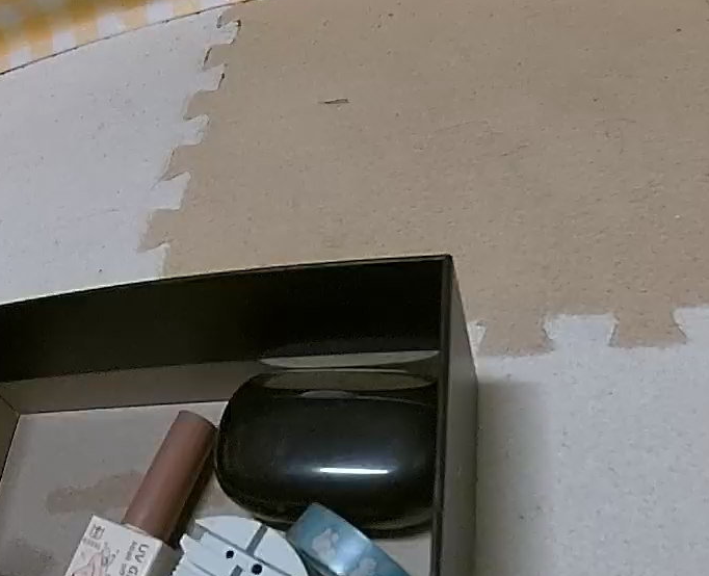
When pixel (49, 53) and pixel (466, 397) are compared by distance to the camera, the closer is pixel (466, 397).
When pixel (293, 20) and pixel (619, 491) are compared by distance to the camera, the closer is pixel (619, 491).
When pixel (4, 280) and pixel (204, 411) are compared by distance to the camera, the closer is pixel (204, 411).
The distance between the lens and pixel (592, 476) is 0.232 m.
Straight-line distance, pixel (592, 476) to pixel (49, 53): 0.476 m.
The real-world distance between pixel (4, 280) and pixel (619, 491) is approximately 0.308 m.
